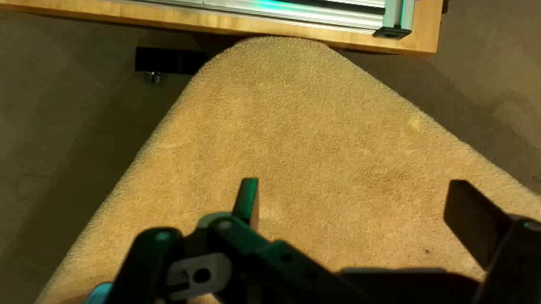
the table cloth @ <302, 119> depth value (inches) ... 17.0
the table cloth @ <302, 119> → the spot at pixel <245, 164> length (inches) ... 3.5
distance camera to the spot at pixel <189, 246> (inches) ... 4.4
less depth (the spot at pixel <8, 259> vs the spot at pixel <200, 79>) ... spot at pixel <200, 79>
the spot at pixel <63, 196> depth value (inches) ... 45.4
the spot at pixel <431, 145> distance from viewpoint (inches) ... 17.2
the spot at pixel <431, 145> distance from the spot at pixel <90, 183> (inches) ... 42.1
